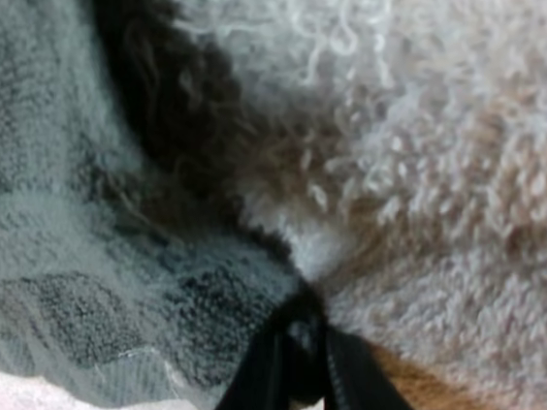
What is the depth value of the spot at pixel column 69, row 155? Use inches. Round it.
Looks like 5 in.

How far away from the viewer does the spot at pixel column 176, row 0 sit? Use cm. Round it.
Maybe 9 cm.

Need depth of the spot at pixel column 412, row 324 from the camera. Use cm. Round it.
Approximately 11 cm.

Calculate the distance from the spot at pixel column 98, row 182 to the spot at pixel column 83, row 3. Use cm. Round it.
My estimate is 4 cm.

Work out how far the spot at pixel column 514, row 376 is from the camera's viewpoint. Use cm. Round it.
The camera is 10 cm from the spot at pixel column 514, row 376.

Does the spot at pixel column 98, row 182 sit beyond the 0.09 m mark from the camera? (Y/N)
Y.

